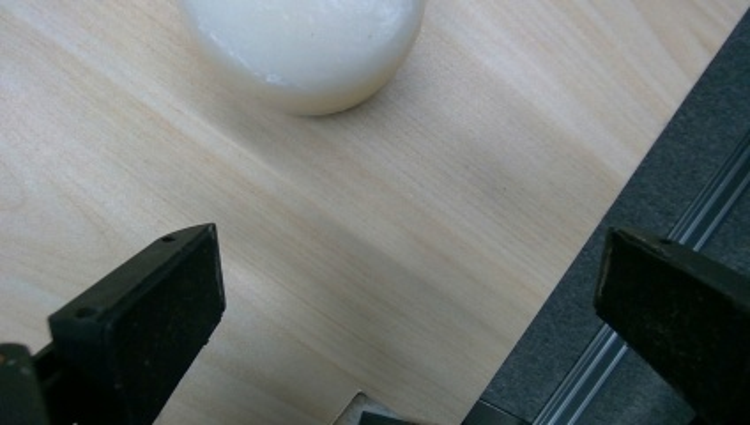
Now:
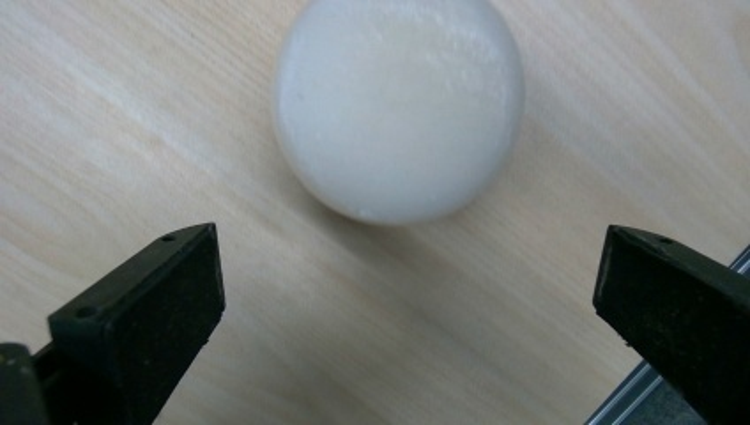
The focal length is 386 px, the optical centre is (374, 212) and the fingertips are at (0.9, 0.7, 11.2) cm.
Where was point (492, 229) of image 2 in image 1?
[414, 140]
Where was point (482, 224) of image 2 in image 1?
[402, 133]
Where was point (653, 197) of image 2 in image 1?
[562, 109]
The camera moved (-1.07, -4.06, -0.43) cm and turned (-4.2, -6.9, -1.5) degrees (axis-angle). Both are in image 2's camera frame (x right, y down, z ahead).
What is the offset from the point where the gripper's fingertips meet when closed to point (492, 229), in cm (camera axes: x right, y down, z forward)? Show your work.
Same point in image 1: (414, 140)
Lens distortion: small
Corrected for the turn = (414, 140) rotated by (4.2, 6.9, 1.5) degrees = (465, 110)
Disparity in y = 110 - 229 = -119 px
Pixels from centre = 110 - 212 = -102 px
Depth = (focal length * move down - pixels from centre * move ahead) / disparity = (386 * (-4.06) - (-102) * (-0.43)) / (-119) = (-1567.16 - 43.86) / (-119) = -1611.02 / (-119) = 13.5 cm
Right of the camera = (x - centre x) * depth / focal length = (492 - 374) * 13.5 / 386 = 4.1 cm
Down from the camera = (y - centre y) * depth / focal length = (229 - 212) * 13.5 / 386 = 0.6 cm
Offset = (right, down, depth) - fingertips = (4.1, 0.6, 13.5) - (0.9, 0.7, 11.2) = (3.2, -0.1, 2.3) cm
Between the fingers? no
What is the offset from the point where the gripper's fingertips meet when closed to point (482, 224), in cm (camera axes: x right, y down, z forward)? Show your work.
Same point in image 1: (402, 133)
Lens distortion: small
Corrected for the turn = (402, 133) rotated by (4.2, 6.9, 1.5) degrees = (453, 103)
Disparity in y = 103 - 224 = -121 px
Pixels from centre = 103 - 212 = -109 px
Depth = (focal length * move down - pixels from centre * move ahead) / disparity = (386 * (-4.06) - (-109) * (-0.43)) / (-121) = (-1567.16 - 46.87) / (-121) = -1614.03 / (-121) = 13.3 cm
Right of the camera = (x - centre x) * depth / focal length = (482 - 374) * 13.3 / 386 = 3.7 cm
Down from the camera = (y - centre y) * depth / focal length = (224 - 212) * 13.3 / 386 = 0.4 cm
Offset = (right, down, depth) - fingertips = (3.7, 0.4, 13.3) - (0.9, 0.7, 11.2) = (2.8, -0.3, 2.1) cm
Between the fingers? no
